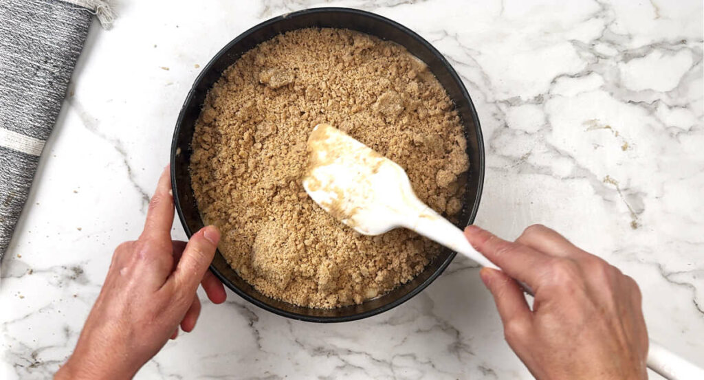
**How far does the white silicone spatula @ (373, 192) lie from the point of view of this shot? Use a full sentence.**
Along the camera's viewing axis, the white silicone spatula @ (373, 192) is 44.2 cm out.

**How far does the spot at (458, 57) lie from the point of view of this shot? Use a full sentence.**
Along the camera's viewing axis, the spot at (458, 57) is 52.9 cm out.

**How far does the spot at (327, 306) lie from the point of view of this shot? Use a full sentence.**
Along the camera's viewing axis, the spot at (327, 306) is 47.3 cm out.

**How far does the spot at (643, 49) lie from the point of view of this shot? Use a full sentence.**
Along the camera's viewing axis, the spot at (643, 49) is 53.6 cm out.

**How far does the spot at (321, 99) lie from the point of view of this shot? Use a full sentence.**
Along the camera's viewing axis, the spot at (321, 99) is 46.8 cm out.

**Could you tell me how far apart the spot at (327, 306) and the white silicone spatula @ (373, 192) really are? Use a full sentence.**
In the real scene, the spot at (327, 306) and the white silicone spatula @ (373, 192) are separated by 9.3 cm, point to point.

